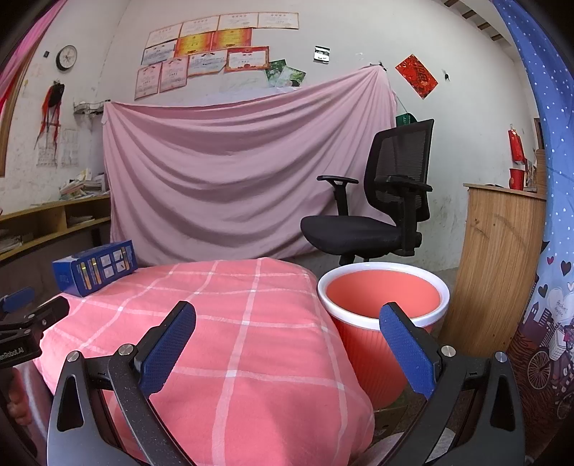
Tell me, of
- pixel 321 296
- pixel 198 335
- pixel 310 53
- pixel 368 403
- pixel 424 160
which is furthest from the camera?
pixel 310 53

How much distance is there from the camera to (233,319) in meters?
0.28

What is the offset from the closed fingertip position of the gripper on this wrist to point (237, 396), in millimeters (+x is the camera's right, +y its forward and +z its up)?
(-40, 15, -92)

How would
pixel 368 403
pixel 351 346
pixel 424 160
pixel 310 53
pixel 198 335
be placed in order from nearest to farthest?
pixel 368 403 < pixel 198 335 < pixel 351 346 < pixel 424 160 < pixel 310 53

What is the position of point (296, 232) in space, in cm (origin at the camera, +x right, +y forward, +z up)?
(6.5, 123.1, 3.8)

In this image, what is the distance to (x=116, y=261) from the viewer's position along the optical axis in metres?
0.38

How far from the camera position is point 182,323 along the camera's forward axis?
0.09 meters

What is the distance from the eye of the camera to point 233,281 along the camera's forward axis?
1.404 feet

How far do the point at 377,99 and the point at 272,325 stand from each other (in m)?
1.44

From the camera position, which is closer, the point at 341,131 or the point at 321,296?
the point at 321,296

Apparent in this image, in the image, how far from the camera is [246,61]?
41.09 inches

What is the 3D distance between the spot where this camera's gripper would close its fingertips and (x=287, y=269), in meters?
0.37

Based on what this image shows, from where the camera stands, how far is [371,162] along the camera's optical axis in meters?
1.06

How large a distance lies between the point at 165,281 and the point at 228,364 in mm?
299

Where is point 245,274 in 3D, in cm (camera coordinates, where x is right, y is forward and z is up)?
(-8.5, 46.6, -7.6)

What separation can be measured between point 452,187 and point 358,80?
109.0 cm

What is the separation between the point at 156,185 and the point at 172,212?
0.623 ft

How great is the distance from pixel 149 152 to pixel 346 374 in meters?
1.39

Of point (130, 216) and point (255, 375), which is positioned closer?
point (255, 375)

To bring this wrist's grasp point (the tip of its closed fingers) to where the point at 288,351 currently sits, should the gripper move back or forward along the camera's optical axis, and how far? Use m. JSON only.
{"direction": "forward", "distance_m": 0.087}

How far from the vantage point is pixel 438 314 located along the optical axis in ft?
0.92

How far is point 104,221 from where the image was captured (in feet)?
3.21

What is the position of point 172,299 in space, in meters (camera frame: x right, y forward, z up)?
(-0.188, 0.325, -0.101)

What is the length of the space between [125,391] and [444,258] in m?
2.00

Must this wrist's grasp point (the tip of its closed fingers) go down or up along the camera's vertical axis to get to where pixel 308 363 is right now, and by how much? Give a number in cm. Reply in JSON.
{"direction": "down", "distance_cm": 8.8}

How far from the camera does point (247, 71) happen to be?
41.89 inches
